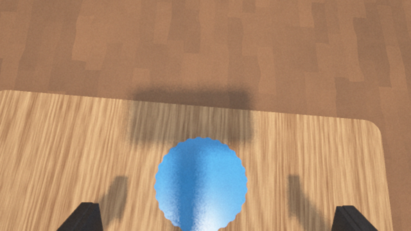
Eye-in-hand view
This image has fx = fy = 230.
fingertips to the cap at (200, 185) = 2 centimeters
